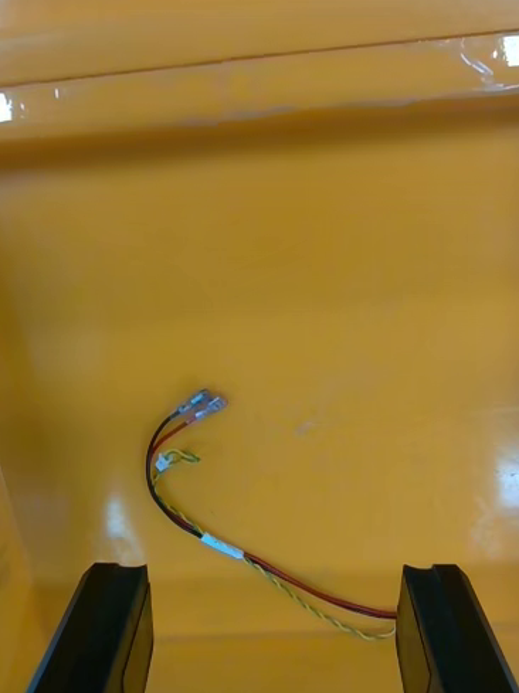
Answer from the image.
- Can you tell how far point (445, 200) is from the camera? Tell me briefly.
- Roughly 226 millimetres from the viewpoint.
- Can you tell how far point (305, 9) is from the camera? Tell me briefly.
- Roughly 149 millimetres from the viewpoint.
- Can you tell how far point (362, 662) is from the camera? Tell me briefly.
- Roughly 306 millimetres from the viewpoint.
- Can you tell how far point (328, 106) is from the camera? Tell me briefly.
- Roughly 158 millimetres from the viewpoint.
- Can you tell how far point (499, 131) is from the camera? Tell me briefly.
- Roughly 214 millimetres from the viewpoint.
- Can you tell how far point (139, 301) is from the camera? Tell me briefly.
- Roughly 252 millimetres from the viewpoint.
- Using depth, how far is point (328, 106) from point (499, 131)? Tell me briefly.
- approx 96 millimetres
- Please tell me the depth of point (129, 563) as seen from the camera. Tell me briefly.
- 309 millimetres or so.
